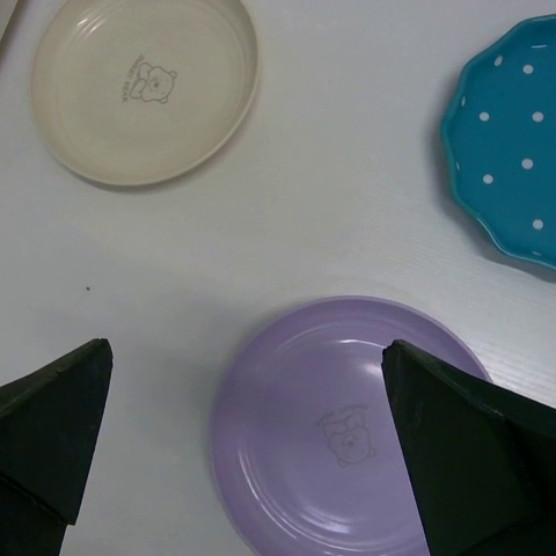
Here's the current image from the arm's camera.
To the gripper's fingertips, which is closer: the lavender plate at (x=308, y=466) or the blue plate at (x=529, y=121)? The lavender plate
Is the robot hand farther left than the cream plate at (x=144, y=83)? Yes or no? No
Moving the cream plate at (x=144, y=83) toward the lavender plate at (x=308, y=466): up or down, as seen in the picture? Down
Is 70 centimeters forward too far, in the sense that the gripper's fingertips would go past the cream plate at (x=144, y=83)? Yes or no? Yes
